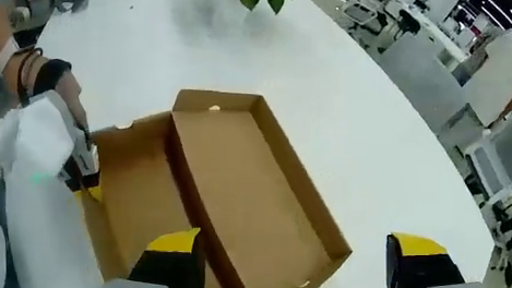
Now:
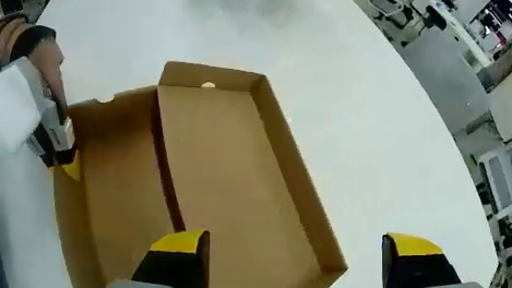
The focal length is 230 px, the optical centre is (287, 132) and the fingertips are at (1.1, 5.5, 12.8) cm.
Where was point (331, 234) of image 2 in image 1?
[335, 226]
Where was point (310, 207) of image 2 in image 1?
[314, 206]
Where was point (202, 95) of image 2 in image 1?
[210, 117]
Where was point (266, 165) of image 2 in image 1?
[273, 173]
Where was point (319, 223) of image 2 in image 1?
[323, 218]
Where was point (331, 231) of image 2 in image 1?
[335, 224]
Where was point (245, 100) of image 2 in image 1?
[246, 119]
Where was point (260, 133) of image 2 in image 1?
[264, 147]
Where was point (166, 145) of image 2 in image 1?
[189, 165]
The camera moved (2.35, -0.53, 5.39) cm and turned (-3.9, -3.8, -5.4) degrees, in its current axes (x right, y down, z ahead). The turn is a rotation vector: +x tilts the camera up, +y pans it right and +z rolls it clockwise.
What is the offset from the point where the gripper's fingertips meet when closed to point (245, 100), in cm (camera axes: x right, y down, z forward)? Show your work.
Same point in image 1: (246, 119)
Lens distortion: too large to triangulate
Depth ≈ 34.0 cm
Right of the camera = (x − centre x) × depth ÷ focal length = (245 − 287) × 34.0 ÷ 230 = -6.2 cm
Down from the camera = (y − centre y) × depth ÷ focal length = (100 − 132) × 34.0 ÷ 230 = -4.7 cm
From the fingertips = (right, down, depth) − fingertips = (-6.2, -4.7, 34.0) − (1.1, 5.5, 12.8) = (-7.3, -10.2, 21.2) cm
Between the fingers? no
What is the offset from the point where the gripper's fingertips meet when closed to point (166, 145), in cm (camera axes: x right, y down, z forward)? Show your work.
Same point in image 1: (189, 165)
Lens distortion: too large to triangulate
Depth ≈ 22.7 cm
Right of the camera ≈ -13.2 cm
Down from the camera ≈ 1.5 cm
From the fingertips = (right, down, depth) − fingertips = (-13.2, 1.5, 22.7) − (1.1, 5.5, 12.8) = (-14.3, -4.0, 9.9) cm
Between the fingers? no
